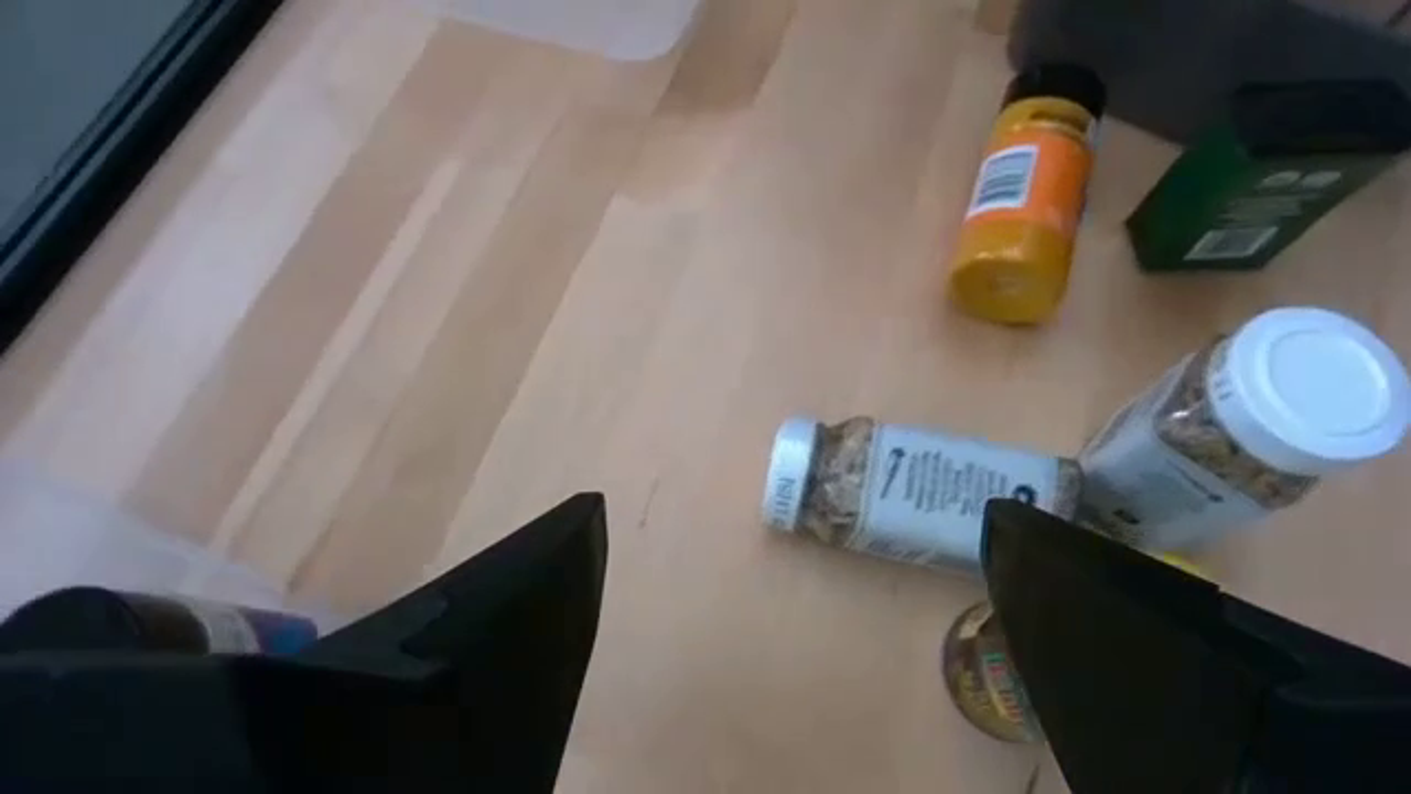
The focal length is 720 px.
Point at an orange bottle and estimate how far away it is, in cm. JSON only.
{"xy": [1010, 263], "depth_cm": 28.5}
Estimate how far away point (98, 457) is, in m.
0.32
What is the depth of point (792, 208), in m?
0.35
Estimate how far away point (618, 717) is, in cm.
26.8
